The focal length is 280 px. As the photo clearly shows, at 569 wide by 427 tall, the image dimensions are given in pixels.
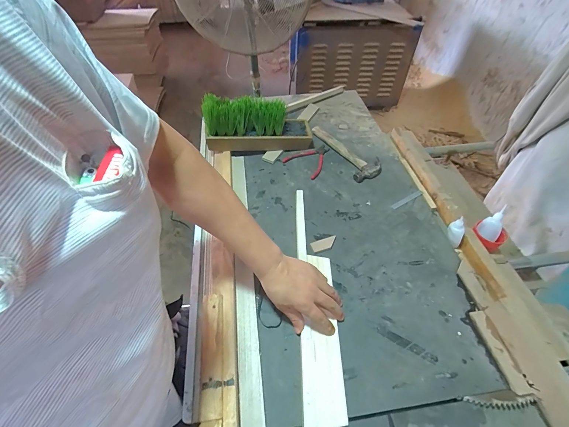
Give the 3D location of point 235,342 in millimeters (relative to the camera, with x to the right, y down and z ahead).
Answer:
(-87, 229, 497)

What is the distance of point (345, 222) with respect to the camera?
2.249 ft

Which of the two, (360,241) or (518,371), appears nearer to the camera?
(518,371)

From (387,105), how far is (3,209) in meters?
2.906

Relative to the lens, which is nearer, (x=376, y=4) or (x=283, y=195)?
(x=283, y=195)

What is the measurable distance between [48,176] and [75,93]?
0.069m

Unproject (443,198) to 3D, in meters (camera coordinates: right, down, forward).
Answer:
(0.398, -0.037, 0.703)

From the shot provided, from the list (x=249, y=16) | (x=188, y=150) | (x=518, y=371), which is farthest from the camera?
(x=249, y=16)

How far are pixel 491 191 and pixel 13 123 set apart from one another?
1793 mm

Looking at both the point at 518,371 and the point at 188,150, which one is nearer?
the point at 188,150

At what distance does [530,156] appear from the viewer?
117.7 cm

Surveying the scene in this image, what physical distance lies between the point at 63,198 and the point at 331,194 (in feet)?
2.001

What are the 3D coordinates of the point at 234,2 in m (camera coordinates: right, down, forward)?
(-0.197, -0.832, 1.103)

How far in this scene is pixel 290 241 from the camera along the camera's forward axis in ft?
2.172

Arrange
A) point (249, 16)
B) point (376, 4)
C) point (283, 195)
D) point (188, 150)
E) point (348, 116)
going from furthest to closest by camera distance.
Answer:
point (376, 4) > point (249, 16) > point (348, 116) > point (283, 195) > point (188, 150)

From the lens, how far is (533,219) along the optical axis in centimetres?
121.9

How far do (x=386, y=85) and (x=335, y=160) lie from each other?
2031 millimetres

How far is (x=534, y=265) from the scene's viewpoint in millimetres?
678

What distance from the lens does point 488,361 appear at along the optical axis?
48.9cm

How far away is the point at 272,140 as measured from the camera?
2.649ft

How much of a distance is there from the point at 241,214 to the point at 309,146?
0.474 m

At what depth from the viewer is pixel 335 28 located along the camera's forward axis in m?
2.102

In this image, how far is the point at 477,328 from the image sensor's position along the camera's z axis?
1.703 feet
